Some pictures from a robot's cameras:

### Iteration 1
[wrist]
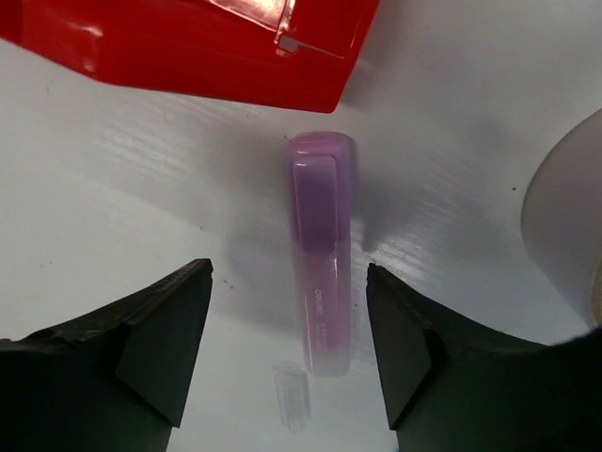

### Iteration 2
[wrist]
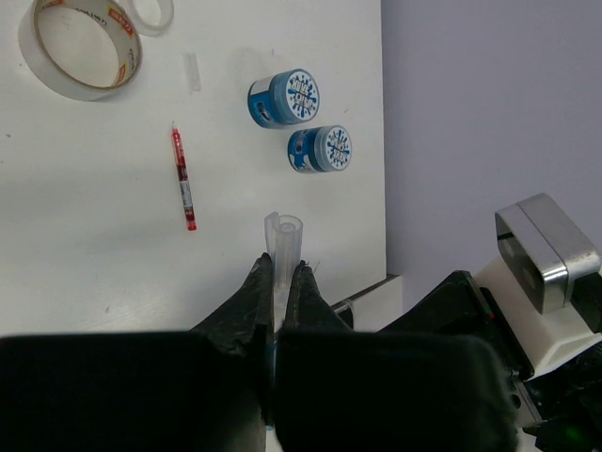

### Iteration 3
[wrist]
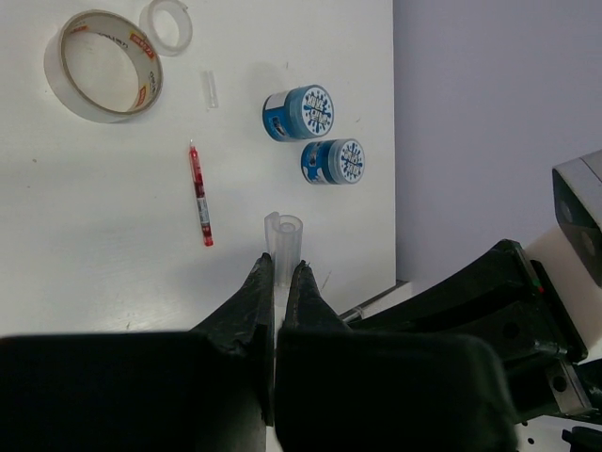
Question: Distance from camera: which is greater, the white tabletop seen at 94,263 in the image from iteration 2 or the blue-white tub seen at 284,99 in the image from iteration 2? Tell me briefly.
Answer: The blue-white tub is further.


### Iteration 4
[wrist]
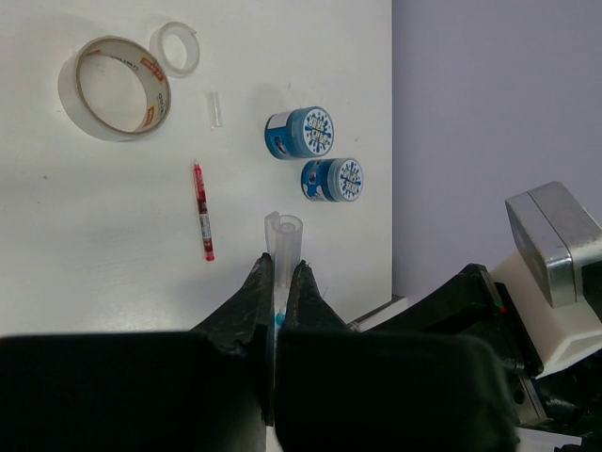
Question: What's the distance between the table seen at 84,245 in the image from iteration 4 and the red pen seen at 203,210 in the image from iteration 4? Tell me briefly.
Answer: Somewhere around 5.1 in.

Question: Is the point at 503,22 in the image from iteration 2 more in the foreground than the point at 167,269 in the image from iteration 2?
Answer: no


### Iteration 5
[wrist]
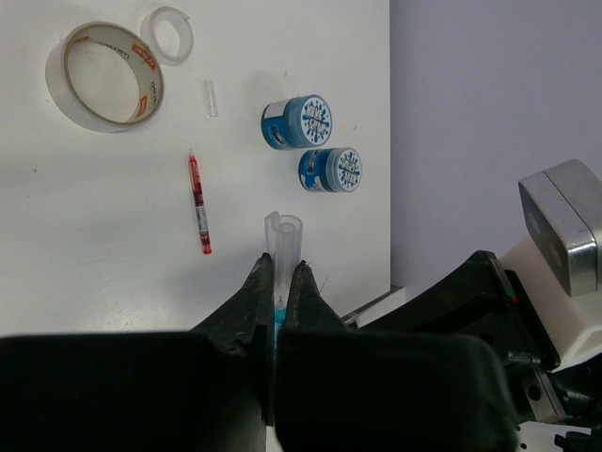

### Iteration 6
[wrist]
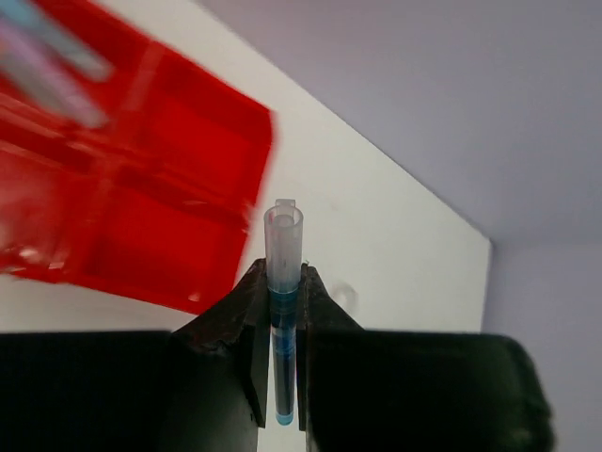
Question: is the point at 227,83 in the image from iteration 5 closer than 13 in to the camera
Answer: no

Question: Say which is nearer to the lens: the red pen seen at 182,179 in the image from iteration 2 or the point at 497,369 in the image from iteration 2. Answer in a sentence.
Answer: That would be the point at 497,369 in the image from iteration 2.

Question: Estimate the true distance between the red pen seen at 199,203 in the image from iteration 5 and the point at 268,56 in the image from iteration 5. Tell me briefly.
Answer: The distance is about 8.7 in.

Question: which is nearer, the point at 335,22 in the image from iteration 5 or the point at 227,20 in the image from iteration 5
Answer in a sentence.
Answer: Pretty sure it's the point at 227,20 in the image from iteration 5.

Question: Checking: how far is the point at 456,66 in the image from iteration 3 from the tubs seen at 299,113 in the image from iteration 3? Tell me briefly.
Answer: Close to 15.8 in.

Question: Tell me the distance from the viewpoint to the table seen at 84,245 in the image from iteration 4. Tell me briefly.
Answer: 13.7 in or so.

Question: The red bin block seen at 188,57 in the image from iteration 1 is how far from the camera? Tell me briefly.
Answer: I'd say 2.7 in.

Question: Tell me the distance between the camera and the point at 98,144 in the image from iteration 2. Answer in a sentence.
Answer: The point at 98,144 in the image from iteration 2 sits about 13.9 in away.

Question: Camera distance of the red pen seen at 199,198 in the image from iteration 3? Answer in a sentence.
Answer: The red pen seen at 199,198 in the image from iteration 3 sits about 16.6 in away.

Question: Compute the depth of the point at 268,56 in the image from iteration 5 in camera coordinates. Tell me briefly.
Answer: It's about 19.1 in away.

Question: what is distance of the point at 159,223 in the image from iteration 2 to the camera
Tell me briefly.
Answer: Estimated at 16.0 in.

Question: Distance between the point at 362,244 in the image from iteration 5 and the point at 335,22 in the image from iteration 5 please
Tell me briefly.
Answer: About 14.9 in apart.

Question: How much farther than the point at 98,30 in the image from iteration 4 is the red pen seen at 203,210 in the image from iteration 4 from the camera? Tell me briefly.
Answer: Just about 3.6 in.

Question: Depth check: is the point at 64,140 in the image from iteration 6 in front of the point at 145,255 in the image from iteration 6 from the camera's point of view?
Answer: yes

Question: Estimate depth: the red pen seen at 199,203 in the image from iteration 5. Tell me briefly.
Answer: About 16.6 in from the camera.

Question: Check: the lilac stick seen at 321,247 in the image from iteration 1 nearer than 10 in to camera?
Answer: yes

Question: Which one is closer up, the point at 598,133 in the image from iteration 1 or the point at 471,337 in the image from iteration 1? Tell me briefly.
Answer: It's the point at 471,337 in the image from iteration 1.

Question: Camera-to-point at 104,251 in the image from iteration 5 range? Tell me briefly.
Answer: That's 14.1 in.

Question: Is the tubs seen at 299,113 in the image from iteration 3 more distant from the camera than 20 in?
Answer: no

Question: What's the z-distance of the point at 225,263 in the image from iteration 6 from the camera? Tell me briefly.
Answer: Around 16.8 in.

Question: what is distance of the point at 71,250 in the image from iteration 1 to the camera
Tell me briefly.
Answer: Around 7.0 in.

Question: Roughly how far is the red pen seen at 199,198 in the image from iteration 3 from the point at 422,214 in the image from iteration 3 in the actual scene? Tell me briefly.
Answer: About 19.8 in apart.

